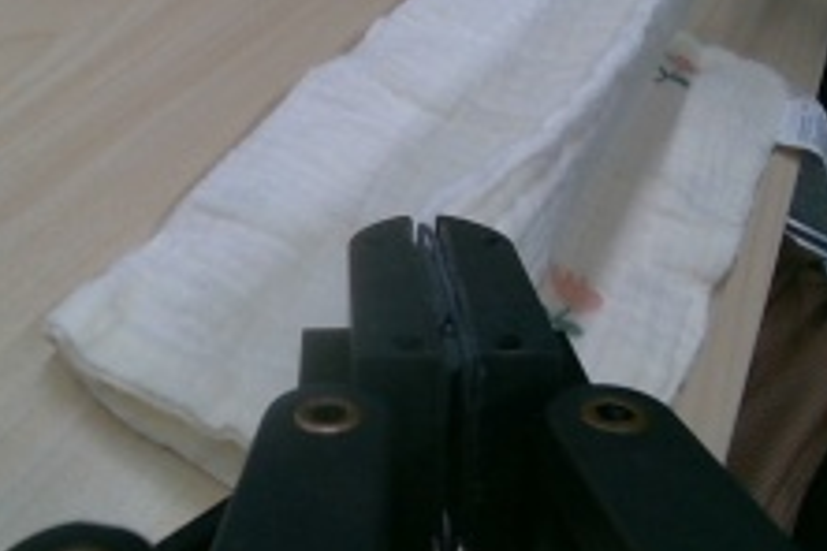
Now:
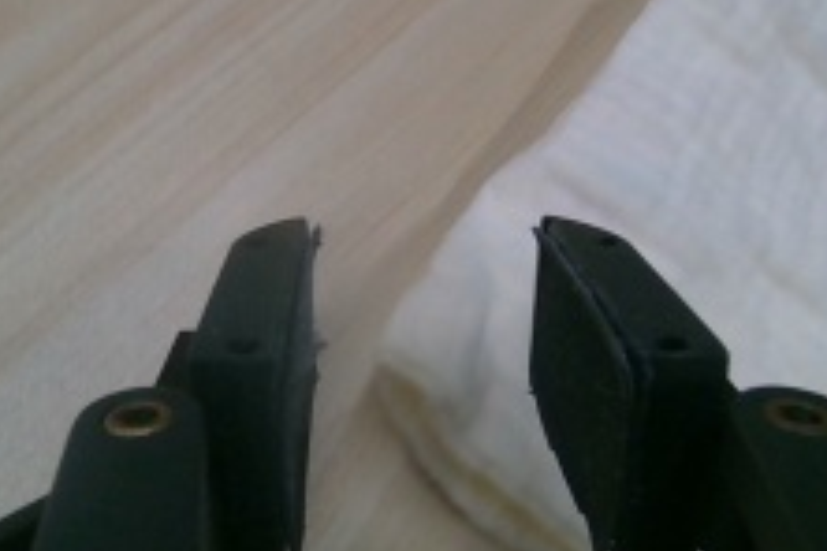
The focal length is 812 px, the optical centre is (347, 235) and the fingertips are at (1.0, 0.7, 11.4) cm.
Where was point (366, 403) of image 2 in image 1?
[52, 367]
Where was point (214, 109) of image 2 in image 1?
out of view
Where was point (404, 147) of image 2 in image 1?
[118, 205]
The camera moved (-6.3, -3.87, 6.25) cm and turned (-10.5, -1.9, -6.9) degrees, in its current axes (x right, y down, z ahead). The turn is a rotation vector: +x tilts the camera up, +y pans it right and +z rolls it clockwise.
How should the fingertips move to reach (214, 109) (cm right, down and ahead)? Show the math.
Match in image 1: out of view, so can't triangulate
Depth by eye: about 15.1 cm
Right of the camera = (x - centre x) * depth / focal length = (214 - 347) * 15.1 / 812 = -2.5 cm
Down from the camera = (y - centre y) * depth / focal length = (109 - 235) * 15.1 / 812 = -2.3 cm
Offset = (right, down, depth) - fingertips = (-2.5, -2.3, 15.1) - (1.0, 0.7, 11.4) = (-3.5, -3.0, 3.7) cm
Would the fingertips close on that exact spot? no
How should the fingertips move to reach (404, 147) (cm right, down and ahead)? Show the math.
Match in image 1: (118, 205)
Lens distortion: small
With the camera's turn undone = (118, 205) rotated by (10.5, 1.9, 6.9) degrees = (155, 28)
Shift in x = 155 - 404 = -249 px
Pixels from centre = 155 - 347 = -192 px
Depth = (focal length * move right - pixels from centre * move ahead) / shift = (812 * (-6.3) - (-192) * 6.25) / (-249) = (-5115.6 - (-1200)) / (-249) = -3915.6 / (-249) = 15.7 cm
Right of the camera = (x - centre x) * depth / focal length = (404 - 347) * 15.7 / 812 = 1.1 cm
Down from the camera = (y - centre y) * depth / focal length = (147 - 235) * 15.7 / 812 = -1.7 cm
Offset = (right, down, depth) - fingertips = (1.1, -1.7, 15.7) - (1.0, 0.7, 11.4) = (0.1, -2.4, 4.3) cm
Would the fingertips close on that exact spot? no
